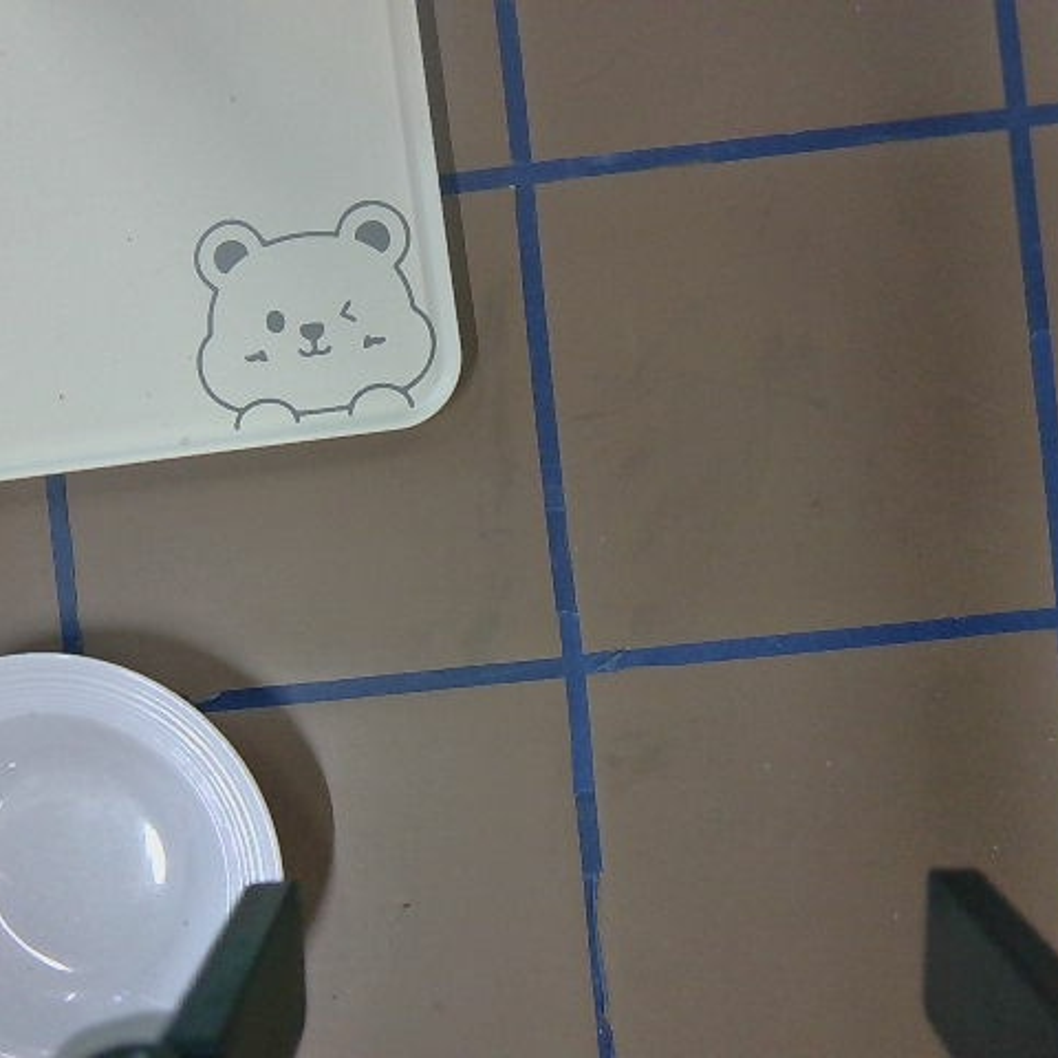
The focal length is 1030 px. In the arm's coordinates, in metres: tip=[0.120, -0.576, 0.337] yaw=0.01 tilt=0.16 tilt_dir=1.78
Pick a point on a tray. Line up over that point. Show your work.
Tray: pixel (133, 230)
Going straight down, the gripper lands at: (582, 676)
Error right in the picture ≈ -0.212 m
Error up in the picture ≈ 0.223 m
Picture right, in the arm's axes = (cos(yaw), sin(yaw)) = (cos(0.01), sin(0.01)) = (1.000, 0.010)
Picture up, in the arm's axes = (-sin(yaw), cos(yaw)) = (-0.010, 1.000)
Move = error right · picture right + error up · picture up = -0.212 · (1.000, 0.010) + 0.223 · (-0.010, 1.000) = (-0.214, 0.221) m
New position = tip + move = (0.120, -0.576) + (-0.214, 0.221) = (-0.094, -0.355) m
Length of the move = √((-0.214)² + 0.221²) = 0.308 m
Already lined up (within 0.02 m)? 0.308 ≥ 0.02, so no
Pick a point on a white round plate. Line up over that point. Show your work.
White round plate: pixel (49, 836)
Going straight down, the gripper lands at: (582, 676)
Error right in the picture ≈ -0.263 m
Error up in the picture ≈ -0.071 m
Picture right, in the arm's axes = (cos(yaw), sin(yaw)) = (cos(0.01), sin(0.01)) = (1.000, 0.010)
Picture up, in the arm's axes = (-sin(yaw), cos(yaw)) = (-0.010, 1.000)
Move = error right · picture right + error up · picture up = -0.263 · (1.000, 0.010) + (-0.071) · (-0.010, 1.000) = (-0.262, -0.074) m
New position = tip + move = (0.120, -0.576) + (-0.262, -0.074) = (-0.142, -0.650) m
Length of the move = √((-0.262)² + (-0.074)²) = 0.272 m
Already lined up (within 0.02 m)? 0.272 ≥ 0.02, so no
